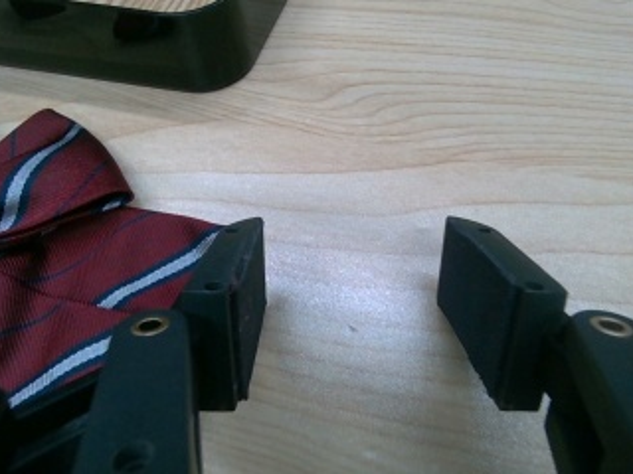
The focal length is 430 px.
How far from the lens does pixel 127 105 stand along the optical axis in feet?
0.501

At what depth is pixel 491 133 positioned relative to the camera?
136 millimetres

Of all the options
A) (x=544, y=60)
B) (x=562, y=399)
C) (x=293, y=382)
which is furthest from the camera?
(x=544, y=60)

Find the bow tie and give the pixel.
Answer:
(18, 257)

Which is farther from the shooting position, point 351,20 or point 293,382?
point 351,20

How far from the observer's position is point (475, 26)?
163 millimetres

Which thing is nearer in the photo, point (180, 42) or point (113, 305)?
point (113, 305)

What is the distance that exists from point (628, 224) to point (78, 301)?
14.9cm

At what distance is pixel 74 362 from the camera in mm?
100

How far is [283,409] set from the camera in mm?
99

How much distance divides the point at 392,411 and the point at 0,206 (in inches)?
4.53

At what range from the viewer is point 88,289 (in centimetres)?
11.2

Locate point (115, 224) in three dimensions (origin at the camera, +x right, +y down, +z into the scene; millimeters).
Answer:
(-55, -4, 119)

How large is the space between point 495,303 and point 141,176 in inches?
4.36

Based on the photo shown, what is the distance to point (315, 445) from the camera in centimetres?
9.5

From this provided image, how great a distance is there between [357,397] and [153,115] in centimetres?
11.5

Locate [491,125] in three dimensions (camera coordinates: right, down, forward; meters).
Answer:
(0.056, -0.036, 0.138)

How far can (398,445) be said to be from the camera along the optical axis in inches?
3.71
